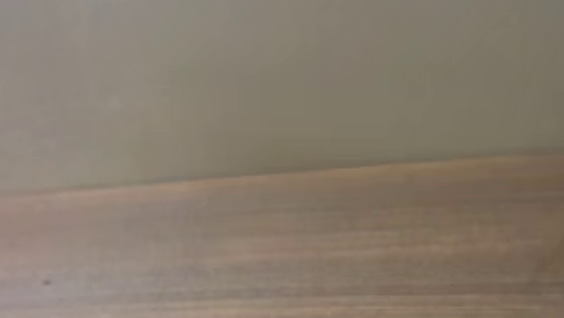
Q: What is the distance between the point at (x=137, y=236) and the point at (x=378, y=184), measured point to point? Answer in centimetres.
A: 24
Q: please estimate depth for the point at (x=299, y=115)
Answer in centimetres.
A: 65
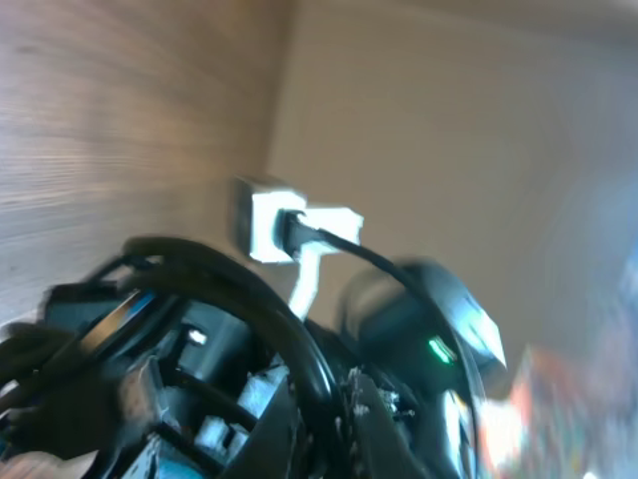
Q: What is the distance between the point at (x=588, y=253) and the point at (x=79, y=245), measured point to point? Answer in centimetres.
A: 90
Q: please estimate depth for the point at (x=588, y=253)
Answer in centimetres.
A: 86
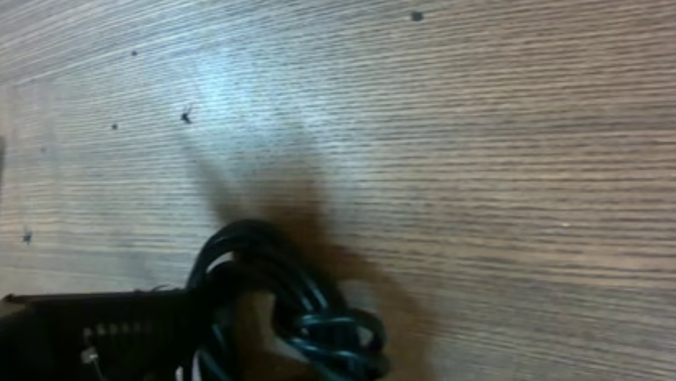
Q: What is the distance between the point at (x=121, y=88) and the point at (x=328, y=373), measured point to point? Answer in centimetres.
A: 18
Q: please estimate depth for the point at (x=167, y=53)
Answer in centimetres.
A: 26
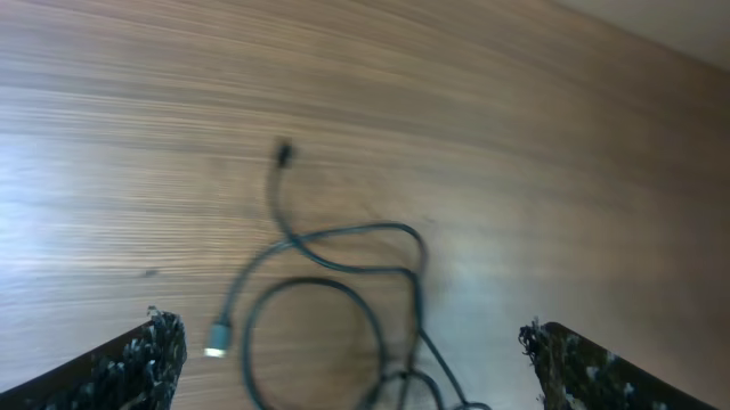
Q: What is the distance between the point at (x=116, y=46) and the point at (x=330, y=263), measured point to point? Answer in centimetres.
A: 26
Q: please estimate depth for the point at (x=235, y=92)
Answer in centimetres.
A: 34
